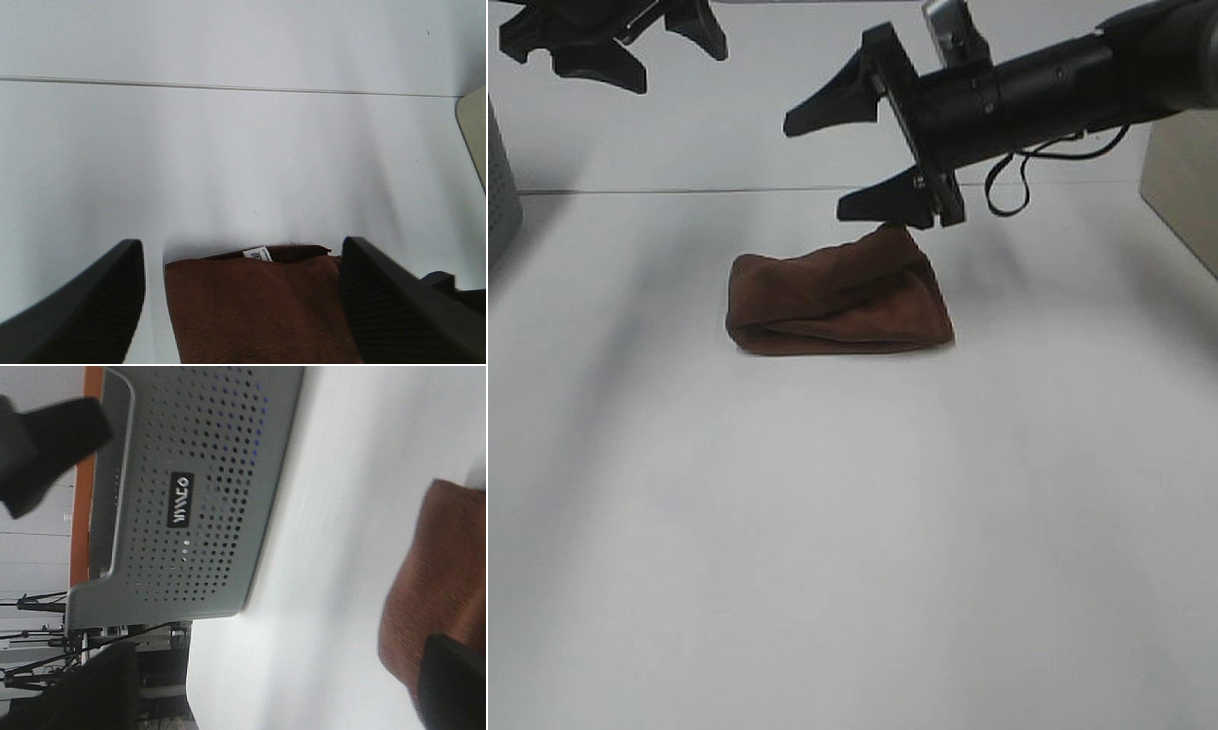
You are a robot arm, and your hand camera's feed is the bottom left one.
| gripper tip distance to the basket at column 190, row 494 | 284 mm |
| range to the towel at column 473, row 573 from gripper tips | 104 mm |
